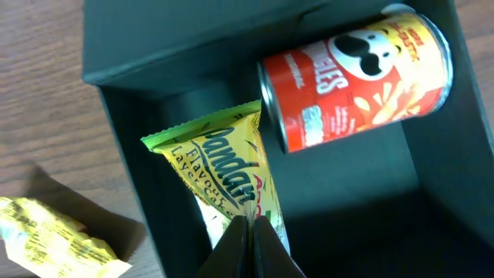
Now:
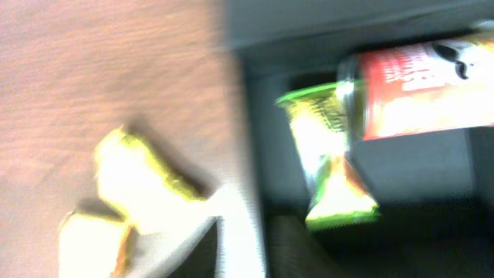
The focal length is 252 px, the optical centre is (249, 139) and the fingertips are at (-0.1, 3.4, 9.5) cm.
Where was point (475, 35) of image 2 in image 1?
[386, 22]
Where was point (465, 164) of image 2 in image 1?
[406, 157]
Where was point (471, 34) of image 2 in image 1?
[382, 20]
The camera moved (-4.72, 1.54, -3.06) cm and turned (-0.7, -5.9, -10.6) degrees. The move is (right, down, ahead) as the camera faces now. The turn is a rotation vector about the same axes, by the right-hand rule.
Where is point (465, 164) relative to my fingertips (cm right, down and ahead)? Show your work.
Same point in image 1: (406, 157)
Lens distortion: small
With the camera's turn undone = (406, 157) rotated by (0.7, 5.9, 10.6) degrees = (438, 188)
Parallax in x = 438 − 465 = -27 px
Pixels from centre = 438 − 249 = 189 px
Depth = (focal length × move right − pixels from centre × move ahead) ÷ parallax = (252 × (-4.72) − 189 × (-3.06)) ÷ (-27) = (-1189.44 − (-578.34)) ÷ (-27) = -611.1 ÷ (-27) = 22.6 cm
Right of the camera ≈ 19.7 cm
Down from the camera ≈ 2.3 cm
From the fingertips = (right, down, depth) − fingertips = (19.7, 2.3, 22.6) − (-0.1, 3.4, 9.5) = (19.8, -1.1, 13.1) cm
Would closing now pinch that exact spot? no
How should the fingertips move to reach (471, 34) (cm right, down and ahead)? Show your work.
Same point in image 1: (382, 20)
Lens distortion: small
With the camera's turn undone = (382, 20) rotated by (0.7, 5.9, 10.6) degrees = (440, 39)
Parallax in x = 440 − 471 = -31 px
Pixels from centre = 440 − 249 = 191 px
Depth = (focal length × move right − pixels from centre × move ahead) ÷ parallax = (252 × (-4.72) − 191 × (-3.06)) ÷ (-31) = (-1189.44 − (-584.46)) ÷ (-31) = -604.98 ÷ (-31) = 19.5 cm
Right of the camera ≈ 17.4 cm
Down from the camera ≈ -8.2 cm
From the fingertips = (right, down, depth) − fingertips = (17.4, -8.2, 19.5) − (-0.1, 3.4, 9.5) = (17.5, -11.6, 10.0) cm
Would closing now pinch that exact spot? no
